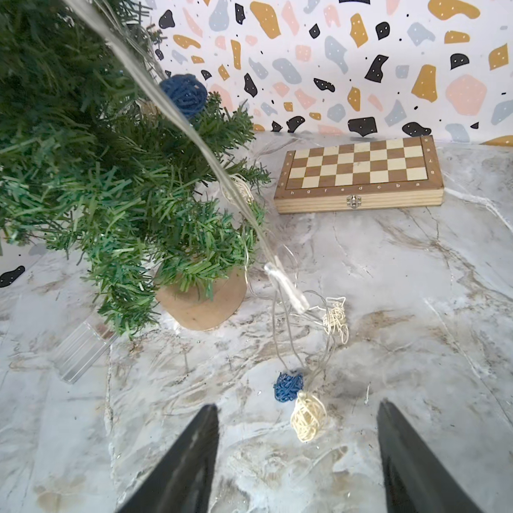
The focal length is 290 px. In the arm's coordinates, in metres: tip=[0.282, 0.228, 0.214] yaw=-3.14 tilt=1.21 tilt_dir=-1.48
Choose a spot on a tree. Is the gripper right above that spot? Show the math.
Tree: at (71, 169)
Spot straight below the gripper: (352, 490)
Error right in the image: about -0.136 m
Error up in the image: about 0.126 m
Image right, in the arm's axes = (cos(yaw), sin(yaw)) = (cos(-3.14), sin(-3.14)) = (-1.000, -0.002)
Image up, in the arm's axes = (-sin(yaw), cos(yaw)) = (0.002, -1.000)
Move = error right * image right + error up * image up = -0.136 * (-1.000, -0.002) + 0.126 * (0.002, -1.000) = (0.136, -0.126) m
Target = tip + move = (0.282, 0.228) + (0.136, -0.126) = (0.418, 0.102) m
Length of the move = sqrt(0.136^2 + (-0.126)^2) = 0.185 m
Lined up (within 0.02 m)? 0.185 >= 0.02, so no
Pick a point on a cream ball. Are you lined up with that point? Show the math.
Cream ball: at (308, 419)
Spot straight below the gripper: (352, 490)
Error right in the image: about -0.035 m
Error up in the image: about 0.049 m
Image right, in the arm's axes = (cos(yaw), sin(yaw)) = (cos(-3.14), sin(-3.14)) = (-1.000, -0.002)
Image up, in the arm's axes = (-sin(yaw), cos(yaw)) = (0.002, -1.000)
Move = error right * image right + error up * image up = -0.035 * (-1.000, -0.002) + 0.049 * (0.002, -1.000) = (0.035, -0.049) m
Target = tip + move = (0.282, 0.228) + (0.035, -0.049) = (0.317, 0.179) m
Length of the move = sqrt(0.035^2 + (-0.049)^2) = 0.060 m
Lined up (within 0.02 m)? 0.060 >= 0.02, so no
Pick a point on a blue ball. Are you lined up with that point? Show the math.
Blue ball: at (287, 386)
Spot straight below the gripper: (352, 490)
Error right in the image: about -0.055 m
Error up in the image: about 0.077 m
Image right, in the arm's axes = (cos(yaw), sin(yaw)) = (cos(-3.14), sin(-3.14)) = (-1.000, -0.002)
Image up, in the arm's axes = (-sin(yaw), cos(yaw)) = (0.002, -1.000)
Move = error right * image right + error up * image up = -0.055 * (-1.000, -0.002) + 0.077 * (0.002, -1.000) = (0.055, -0.077) m
Target = tip + move = (0.282, 0.228) + (0.055, -0.077) = (0.337, 0.151) m
Length of the move = sqrt(0.055^2 + (-0.077)^2) = 0.095 m
Lined up (within 0.02 m)? 0.095 >= 0.02, so no
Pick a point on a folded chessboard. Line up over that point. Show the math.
Folded chessboard: at (358, 172)
Spot straight below the gripper: (352, 490)
Error right in the image: about 0.054 m
Error up in the image: about 0.353 m
Image right, in the arm's axes = (cos(yaw), sin(yaw)) = (cos(-3.14), sin(-3.14)) = (-1.000, -0.002)
Image up, in the arm's axes = (-sin(yaw), cos(yaw)) = (0.002, -1.000)
Move = error right * image right + error up * image up = 0.054 * (-1.000, -0.002) + 0.353 * (0.002, -1.000) = (-0.053, -0.353) m
Target = tip + move = (0.282, 0.228) + (-0.053, -0.353) = (0.229, -0.125) m
Length of the move = sqrt((-0.053)^2 + (-0.353)^2) = 0.357 m
Lined up to begin with (within 0.02 m)? 0.357 >= 0.02, so no
